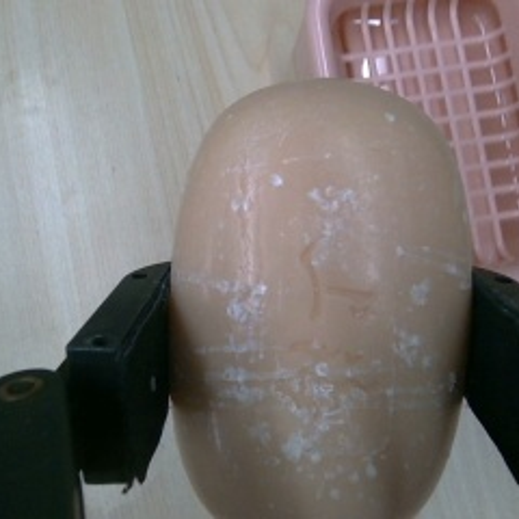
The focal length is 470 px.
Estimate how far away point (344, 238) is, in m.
0.07
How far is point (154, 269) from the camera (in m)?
0.09
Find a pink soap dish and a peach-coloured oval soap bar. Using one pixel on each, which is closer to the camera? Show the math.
Pink soap dish: pixel (457, 52), depth ≈ 17.8 cm
Peach-coloured oval soap bar: pixel (323, 254), depth ≈ 6.9 cm
Depths: 6.9 < 17.8
Answer: peach-coloured oval soap bar
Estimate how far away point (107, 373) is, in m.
0.06
